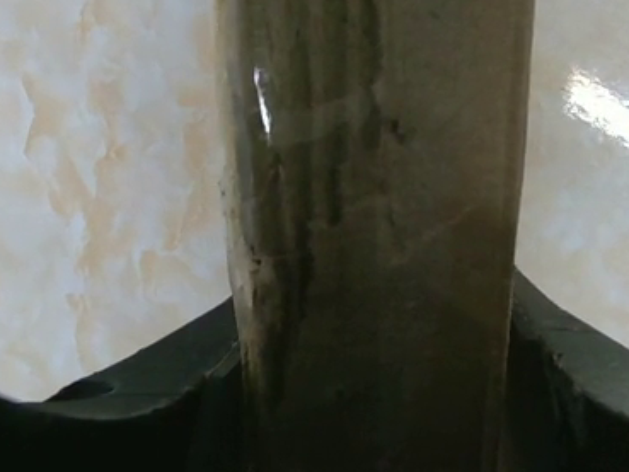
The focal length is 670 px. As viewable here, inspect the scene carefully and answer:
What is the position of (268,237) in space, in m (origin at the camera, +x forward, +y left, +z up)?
(0.075, 0.005, 0.000)

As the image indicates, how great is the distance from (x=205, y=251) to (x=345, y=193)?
0.560 feet

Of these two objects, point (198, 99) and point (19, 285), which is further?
point (19, 285)

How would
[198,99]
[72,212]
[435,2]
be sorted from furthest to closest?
1. [72,212]
2. [198,99]
3. [435,2]

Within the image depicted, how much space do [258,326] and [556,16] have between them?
144 millimetres

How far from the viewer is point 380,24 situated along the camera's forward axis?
0.07m

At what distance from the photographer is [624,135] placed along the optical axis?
186mm

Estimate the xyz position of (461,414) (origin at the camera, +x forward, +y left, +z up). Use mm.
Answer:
(83, -18, -22)

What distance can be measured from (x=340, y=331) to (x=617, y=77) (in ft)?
0.47

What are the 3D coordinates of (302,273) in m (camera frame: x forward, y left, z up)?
(0.076, 0.001, -0.004)

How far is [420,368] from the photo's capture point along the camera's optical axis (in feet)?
0.26

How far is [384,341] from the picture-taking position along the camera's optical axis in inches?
3.10

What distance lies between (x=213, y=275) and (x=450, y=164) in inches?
7.01

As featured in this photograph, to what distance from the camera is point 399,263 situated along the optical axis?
7.5 centimetres

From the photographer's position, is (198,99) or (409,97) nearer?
(409,97)

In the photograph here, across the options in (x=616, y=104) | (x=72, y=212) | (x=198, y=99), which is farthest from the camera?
(x=72, y=212)

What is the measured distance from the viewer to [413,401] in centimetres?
8.2

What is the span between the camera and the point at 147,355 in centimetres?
9.3

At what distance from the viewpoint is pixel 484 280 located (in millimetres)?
76

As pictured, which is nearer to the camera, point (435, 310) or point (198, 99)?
point (435, 310)

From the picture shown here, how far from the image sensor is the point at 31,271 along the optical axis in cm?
26.0
